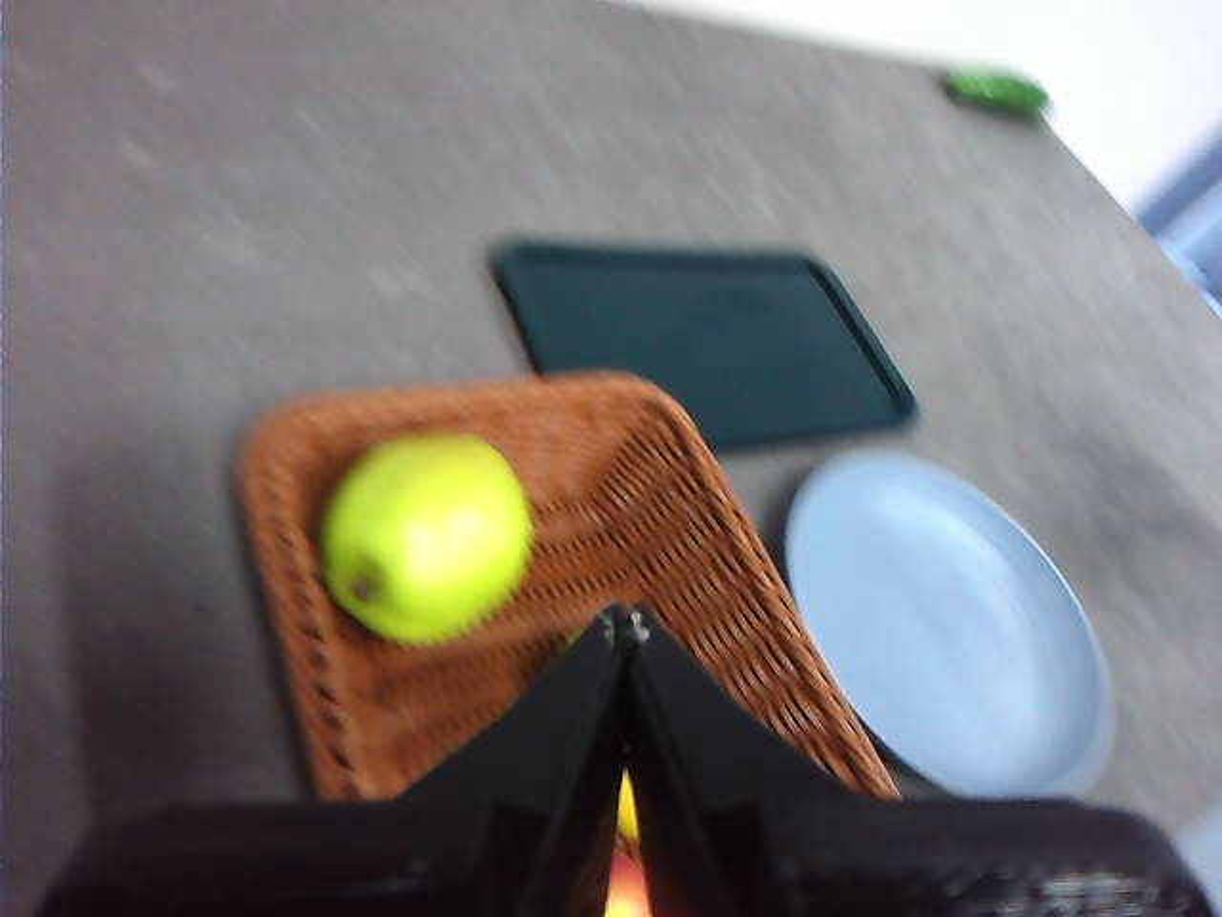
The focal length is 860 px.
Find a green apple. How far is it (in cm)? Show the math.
Location: (426, 524)
Edge pixels: (321, 538), (531, 538)
Span in the image = 531 - 321 = 210 px
True span ≈ 7.5 cm
Depth = focal length * true span / span in the image = 860 * 7.5 / 210 = 30.7 cm
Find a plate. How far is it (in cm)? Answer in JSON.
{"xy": [957, 639], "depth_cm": 48.2}
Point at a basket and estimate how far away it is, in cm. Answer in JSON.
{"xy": [638, 514], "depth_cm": 41.1}
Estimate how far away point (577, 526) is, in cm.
41.1
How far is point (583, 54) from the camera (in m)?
0.701
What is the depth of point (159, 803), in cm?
29.0
